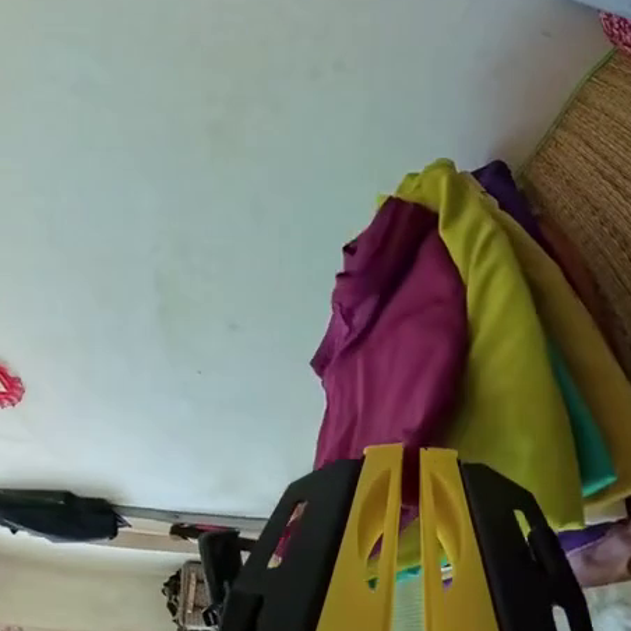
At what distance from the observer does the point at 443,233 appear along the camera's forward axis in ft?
0.942

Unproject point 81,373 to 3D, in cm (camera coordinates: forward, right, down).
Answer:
(101.6, -65.4, 11.0)

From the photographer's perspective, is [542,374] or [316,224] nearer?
[542,374]

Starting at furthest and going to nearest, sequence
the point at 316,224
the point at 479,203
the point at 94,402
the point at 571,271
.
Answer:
1. the point at 94,402
2. the point at 316,224
3. the point at 571,271
4. the point at 479,203

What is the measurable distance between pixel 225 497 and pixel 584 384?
188.3 centimetres

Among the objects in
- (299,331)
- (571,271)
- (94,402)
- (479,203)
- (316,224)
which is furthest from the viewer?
(94,402)

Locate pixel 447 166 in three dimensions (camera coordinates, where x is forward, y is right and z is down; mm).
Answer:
(323, 103, -132)

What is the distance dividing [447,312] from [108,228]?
62.5cm

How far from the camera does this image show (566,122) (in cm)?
44.0

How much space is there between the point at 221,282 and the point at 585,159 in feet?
2.141

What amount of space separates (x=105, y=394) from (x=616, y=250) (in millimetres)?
1223

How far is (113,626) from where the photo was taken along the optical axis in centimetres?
290.8

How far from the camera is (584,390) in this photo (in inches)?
7.86

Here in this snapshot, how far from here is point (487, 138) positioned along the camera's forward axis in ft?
1.630

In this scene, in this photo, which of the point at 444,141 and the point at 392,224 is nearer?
the point at 392,224

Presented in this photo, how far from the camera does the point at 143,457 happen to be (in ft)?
4.669

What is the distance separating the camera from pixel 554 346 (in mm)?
219

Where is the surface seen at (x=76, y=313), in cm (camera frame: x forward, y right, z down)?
(83.2, -53.6, -4.2)

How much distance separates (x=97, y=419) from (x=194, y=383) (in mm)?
439

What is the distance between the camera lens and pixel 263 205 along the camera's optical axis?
0.652 m

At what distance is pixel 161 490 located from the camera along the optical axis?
5.558 feet

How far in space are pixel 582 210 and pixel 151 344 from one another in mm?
907
